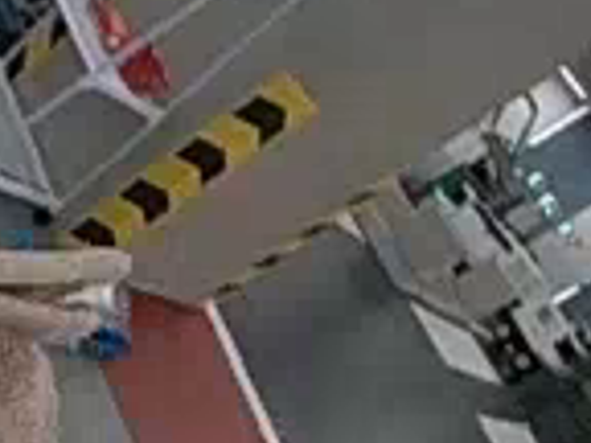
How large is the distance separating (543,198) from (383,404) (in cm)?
782.2

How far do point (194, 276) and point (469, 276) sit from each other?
5774 millimetres

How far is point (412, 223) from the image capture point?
7.210 meters

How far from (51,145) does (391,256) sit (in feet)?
15.745

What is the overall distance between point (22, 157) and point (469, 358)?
5921mm

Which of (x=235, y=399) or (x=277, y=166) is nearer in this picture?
(x=277, y=166)

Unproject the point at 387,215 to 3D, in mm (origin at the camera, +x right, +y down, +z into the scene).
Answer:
(675, -40, 7190)

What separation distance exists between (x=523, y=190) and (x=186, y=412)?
962.0 centimetres

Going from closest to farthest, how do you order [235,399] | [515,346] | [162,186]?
[162,186], [235,399], [515,346]

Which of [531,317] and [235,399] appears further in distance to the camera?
[531,317]

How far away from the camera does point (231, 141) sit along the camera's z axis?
233.1cm

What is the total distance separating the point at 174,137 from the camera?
237.3 cm

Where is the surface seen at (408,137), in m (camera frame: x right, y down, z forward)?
(0.315, -0.245, 2.749)

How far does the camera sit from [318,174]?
2.676m

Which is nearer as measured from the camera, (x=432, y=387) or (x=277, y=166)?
(x=277, y=166)

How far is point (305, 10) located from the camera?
2.304 m

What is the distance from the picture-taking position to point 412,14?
7.223 feet

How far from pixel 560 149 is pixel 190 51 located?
32.633 feet

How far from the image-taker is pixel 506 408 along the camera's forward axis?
7681 millimetres

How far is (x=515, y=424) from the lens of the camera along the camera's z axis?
760.4 centimetres

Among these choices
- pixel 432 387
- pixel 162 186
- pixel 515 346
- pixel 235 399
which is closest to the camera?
pixel 162 186

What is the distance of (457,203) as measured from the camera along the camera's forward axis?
29.881ft

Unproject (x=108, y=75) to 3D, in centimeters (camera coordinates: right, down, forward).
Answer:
(-45.1, -35.0, 211.3)
